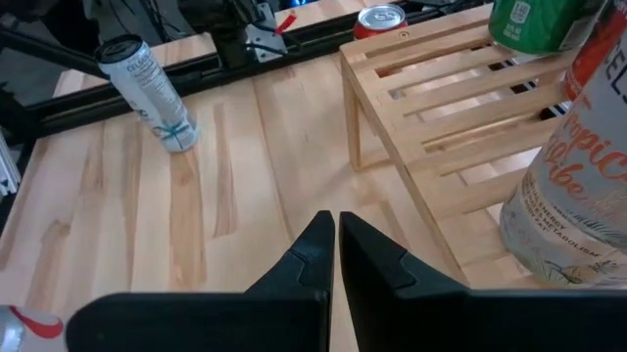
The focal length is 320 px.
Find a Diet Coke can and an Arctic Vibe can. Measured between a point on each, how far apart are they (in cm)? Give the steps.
Diet Coke can: pixel (31, 329), depth ≈ 23.7 cm
Arctic Vibe can: pixel (127, 62), depth ≈ 34.0 cm
Gap across the image ≈ 23.8 cm
Depth gap = 34.0 - 23.7 = 10.3 cm
Straight-line distance = √(gap across the image² + depth gap²) = √(23.8² + 10.3²) = 25.9 cm
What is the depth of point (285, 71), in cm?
53.6
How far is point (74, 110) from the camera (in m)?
0.539
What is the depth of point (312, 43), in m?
0.549
